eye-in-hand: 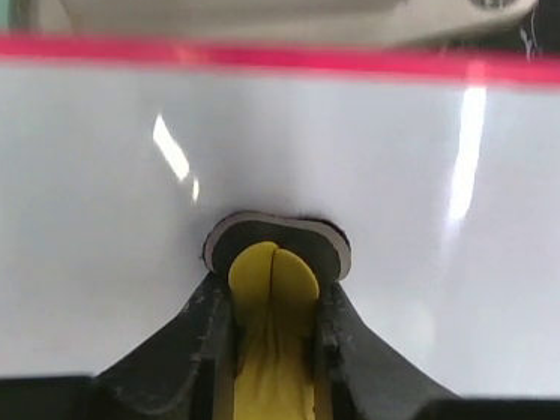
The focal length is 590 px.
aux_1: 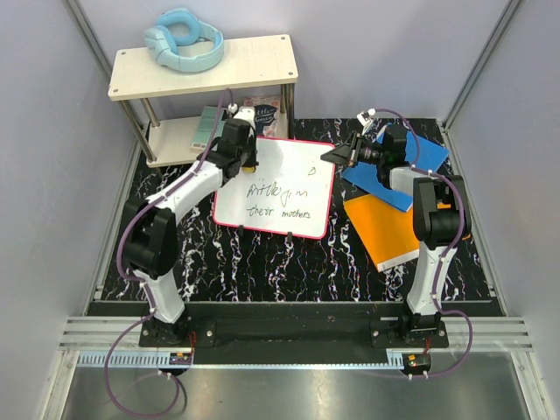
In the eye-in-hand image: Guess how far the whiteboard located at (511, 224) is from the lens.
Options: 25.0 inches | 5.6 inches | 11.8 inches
5.6 inches
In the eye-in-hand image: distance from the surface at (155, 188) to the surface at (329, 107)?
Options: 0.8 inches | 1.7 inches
1.7 inches
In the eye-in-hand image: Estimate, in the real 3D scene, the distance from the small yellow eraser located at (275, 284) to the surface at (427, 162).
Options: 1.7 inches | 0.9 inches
1.7 inches
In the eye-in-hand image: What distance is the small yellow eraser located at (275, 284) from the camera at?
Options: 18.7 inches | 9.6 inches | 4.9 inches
4.9 inches
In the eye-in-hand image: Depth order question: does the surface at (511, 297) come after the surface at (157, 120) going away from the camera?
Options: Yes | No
Yes
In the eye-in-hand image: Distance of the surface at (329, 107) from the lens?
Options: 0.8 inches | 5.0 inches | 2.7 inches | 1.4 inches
5.0 inches
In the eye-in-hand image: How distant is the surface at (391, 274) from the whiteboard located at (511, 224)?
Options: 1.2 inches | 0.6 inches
1.2 inches
